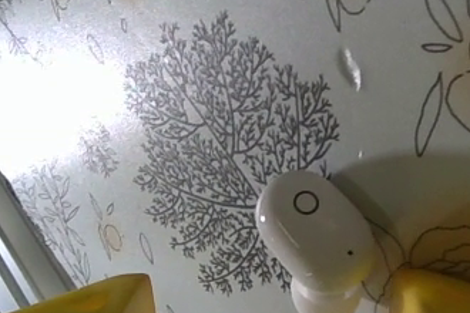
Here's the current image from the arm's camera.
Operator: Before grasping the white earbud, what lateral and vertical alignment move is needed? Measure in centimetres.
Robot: 0.7 to the right, 1.2 up
